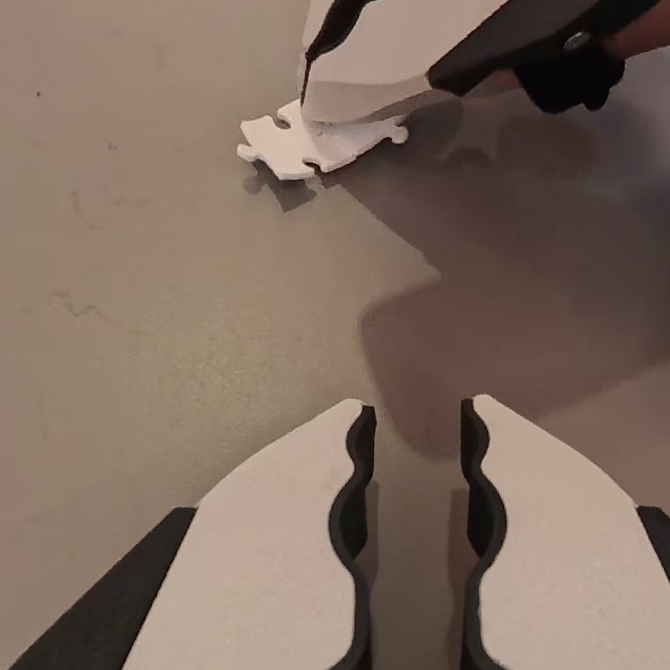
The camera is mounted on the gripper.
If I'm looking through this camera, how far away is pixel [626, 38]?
about 16.3 centimeters
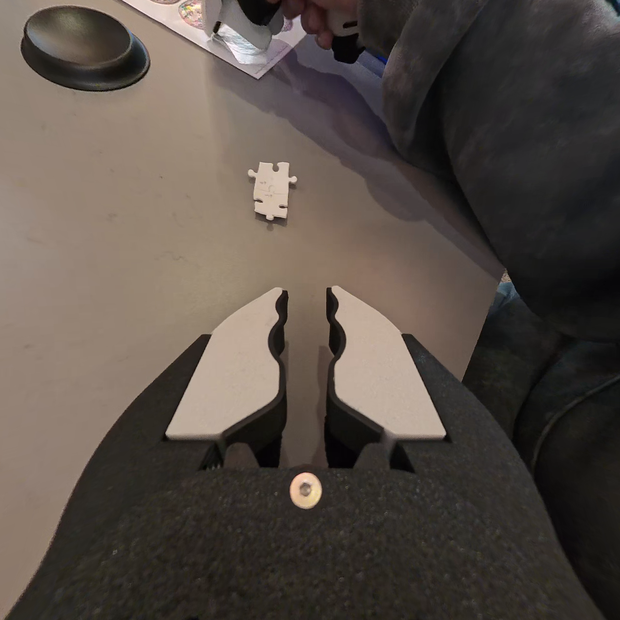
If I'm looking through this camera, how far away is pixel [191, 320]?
about 17.0 centimeters
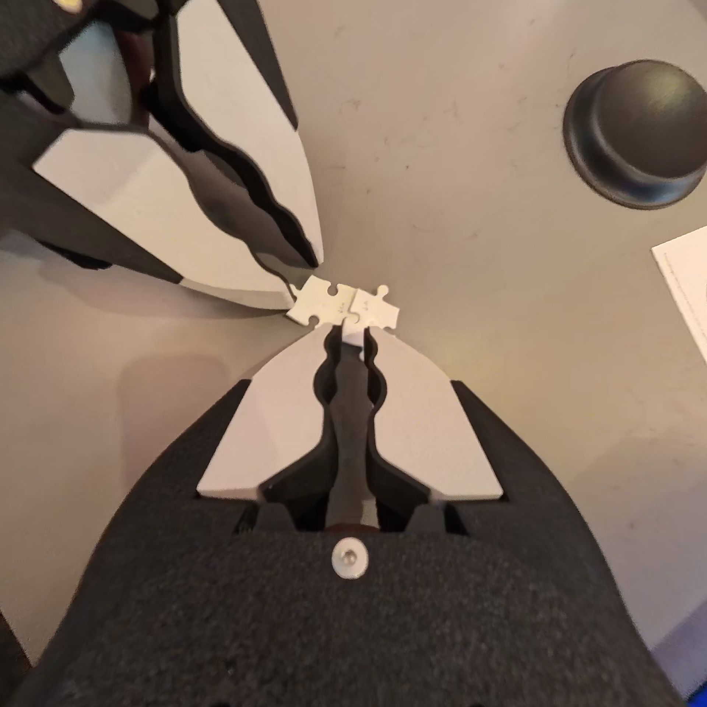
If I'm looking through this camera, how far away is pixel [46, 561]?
about 13.5 centimeters
